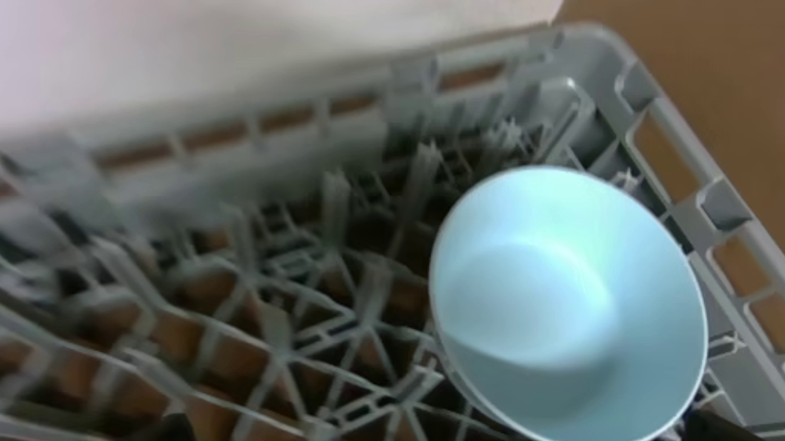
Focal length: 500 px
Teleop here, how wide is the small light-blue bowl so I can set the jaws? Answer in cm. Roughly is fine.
about 12 centimeters
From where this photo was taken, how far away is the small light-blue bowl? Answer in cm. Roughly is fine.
about 24 centimeters
